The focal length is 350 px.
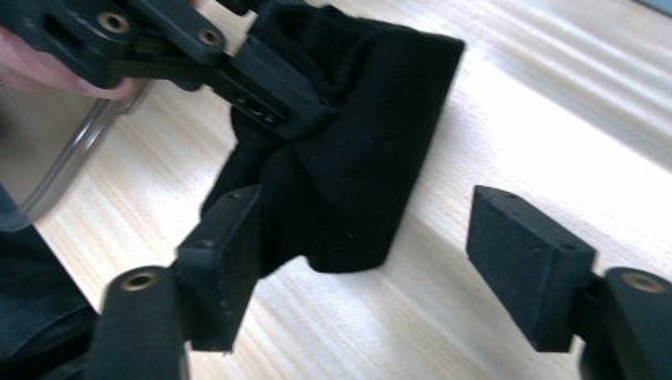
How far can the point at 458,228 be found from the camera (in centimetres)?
13.5

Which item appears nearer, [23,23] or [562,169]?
[23,23]

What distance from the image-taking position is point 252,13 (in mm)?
175

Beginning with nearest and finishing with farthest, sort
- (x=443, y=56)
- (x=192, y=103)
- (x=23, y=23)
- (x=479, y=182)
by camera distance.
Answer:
(x=23, y=23) < (x=443, y=56) < (x=479, y=182) < (x=192, y=103)

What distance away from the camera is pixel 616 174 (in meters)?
0.122

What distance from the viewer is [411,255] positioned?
0.453 feet

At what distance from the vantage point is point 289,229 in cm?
11.4

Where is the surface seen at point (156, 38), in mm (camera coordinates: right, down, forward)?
(-45, -38, 89)

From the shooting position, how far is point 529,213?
0.262 feet

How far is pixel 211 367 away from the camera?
156mm

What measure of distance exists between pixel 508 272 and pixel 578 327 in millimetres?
17

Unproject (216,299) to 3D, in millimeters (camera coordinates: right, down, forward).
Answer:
(-22, 21, 67)

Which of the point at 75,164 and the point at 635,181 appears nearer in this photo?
the point at 635,181

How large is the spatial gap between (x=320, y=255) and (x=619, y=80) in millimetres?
125

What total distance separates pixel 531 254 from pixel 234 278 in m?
0.061

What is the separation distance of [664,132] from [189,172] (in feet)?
0.633

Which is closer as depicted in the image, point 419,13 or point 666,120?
point 666,120

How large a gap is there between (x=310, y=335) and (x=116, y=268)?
108mm

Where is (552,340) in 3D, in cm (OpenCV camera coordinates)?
(4.5, 3.1, 7.2)

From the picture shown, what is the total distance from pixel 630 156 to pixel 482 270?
0.253ft

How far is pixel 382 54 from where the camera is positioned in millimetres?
104

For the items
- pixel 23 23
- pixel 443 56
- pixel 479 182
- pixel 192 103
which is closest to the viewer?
pixel 23 23

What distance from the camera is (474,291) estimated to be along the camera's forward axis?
0.130 m
